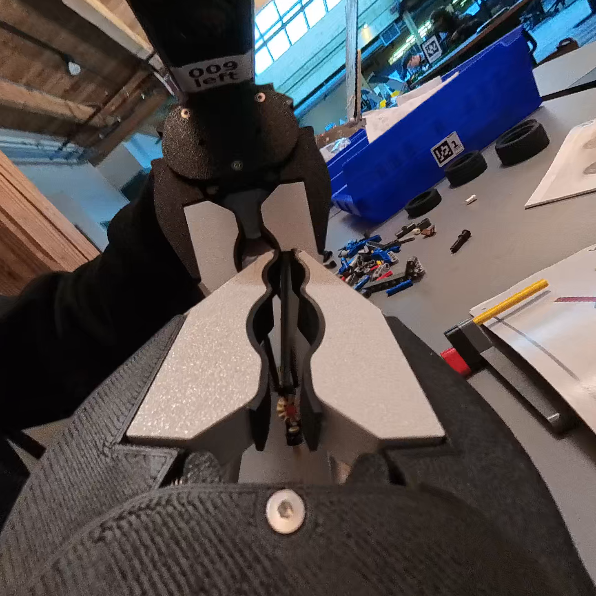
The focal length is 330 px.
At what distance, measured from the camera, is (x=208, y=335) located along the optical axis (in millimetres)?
87

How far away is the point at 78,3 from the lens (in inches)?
105.44

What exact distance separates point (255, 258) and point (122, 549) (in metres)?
0.19

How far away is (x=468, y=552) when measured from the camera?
48 millimetres

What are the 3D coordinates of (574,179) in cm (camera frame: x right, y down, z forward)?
(20.9, -9.3, 25.5)

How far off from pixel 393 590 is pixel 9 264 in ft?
3.26

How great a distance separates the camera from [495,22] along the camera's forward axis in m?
2.40

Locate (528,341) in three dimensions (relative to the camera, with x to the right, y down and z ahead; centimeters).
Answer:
(9.8, 1.8, 14.7)

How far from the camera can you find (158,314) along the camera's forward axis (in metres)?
0.31

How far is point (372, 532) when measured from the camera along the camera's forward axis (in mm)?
50

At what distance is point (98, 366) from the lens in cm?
33.5

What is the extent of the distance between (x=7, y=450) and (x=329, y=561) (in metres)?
0.39

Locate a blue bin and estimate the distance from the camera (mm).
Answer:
(445, 128), 442 mm

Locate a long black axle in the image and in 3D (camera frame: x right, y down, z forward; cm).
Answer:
[286, 315], at (-0.6, 0.7, 15.4)

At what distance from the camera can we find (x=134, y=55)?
398.4 centimetres
